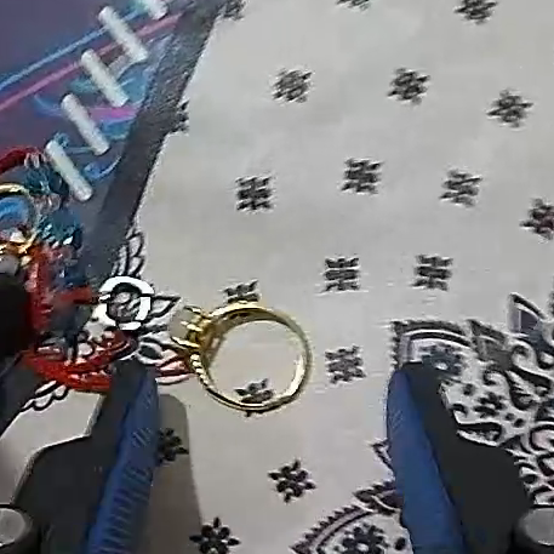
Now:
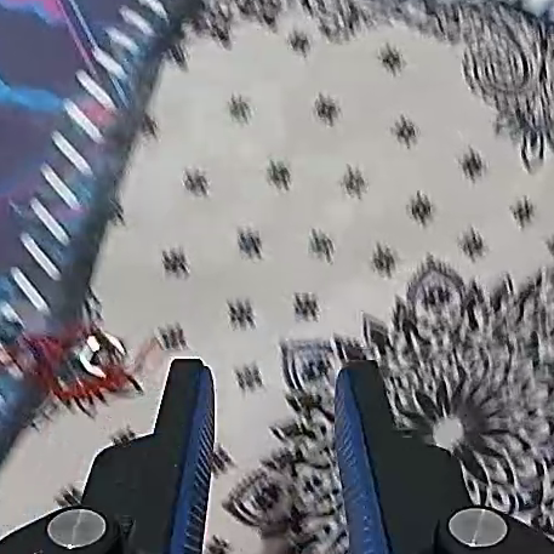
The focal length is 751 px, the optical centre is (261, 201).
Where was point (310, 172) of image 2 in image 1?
[449, 88]
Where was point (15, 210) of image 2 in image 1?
[39, 105]
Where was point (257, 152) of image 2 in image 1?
[379, 52]
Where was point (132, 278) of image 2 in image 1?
[193, 210]
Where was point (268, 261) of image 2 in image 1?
[384, 204]
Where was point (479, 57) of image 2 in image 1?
out of view
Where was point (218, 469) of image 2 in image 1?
[292, 494]
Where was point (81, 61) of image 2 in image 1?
out of view
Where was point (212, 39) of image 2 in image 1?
out of view
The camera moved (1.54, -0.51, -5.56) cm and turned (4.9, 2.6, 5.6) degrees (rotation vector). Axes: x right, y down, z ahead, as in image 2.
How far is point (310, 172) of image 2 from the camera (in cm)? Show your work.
In image 1: (449, 88)
Lens distortion: too large to triangulate
Estimated depth: about 20.0 cm
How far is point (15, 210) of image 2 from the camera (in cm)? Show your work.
In image 1: (39, 105)
Lens distortion: too large to triangulate
Estimated depth: about 20.6 cm
